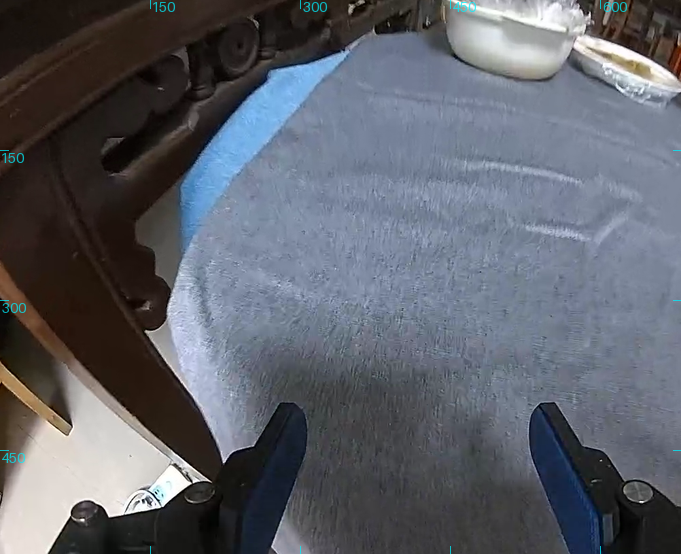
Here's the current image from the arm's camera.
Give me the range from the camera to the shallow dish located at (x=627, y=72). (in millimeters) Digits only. 424
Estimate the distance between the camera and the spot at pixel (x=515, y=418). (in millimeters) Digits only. 166
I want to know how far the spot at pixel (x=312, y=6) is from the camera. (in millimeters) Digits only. 421
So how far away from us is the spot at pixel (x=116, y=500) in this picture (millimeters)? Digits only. 685
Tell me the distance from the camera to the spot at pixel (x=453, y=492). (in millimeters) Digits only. 148
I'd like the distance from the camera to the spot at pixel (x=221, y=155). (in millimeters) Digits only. 309
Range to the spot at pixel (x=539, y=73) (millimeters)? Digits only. 418
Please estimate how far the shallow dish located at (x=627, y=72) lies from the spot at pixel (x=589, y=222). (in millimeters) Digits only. 373
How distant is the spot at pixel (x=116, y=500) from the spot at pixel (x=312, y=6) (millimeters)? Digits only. 917
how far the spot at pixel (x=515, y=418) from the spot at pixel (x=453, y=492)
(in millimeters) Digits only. 45
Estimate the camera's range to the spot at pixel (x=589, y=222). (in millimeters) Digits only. 252
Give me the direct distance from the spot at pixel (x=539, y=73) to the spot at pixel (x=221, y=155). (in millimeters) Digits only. 376
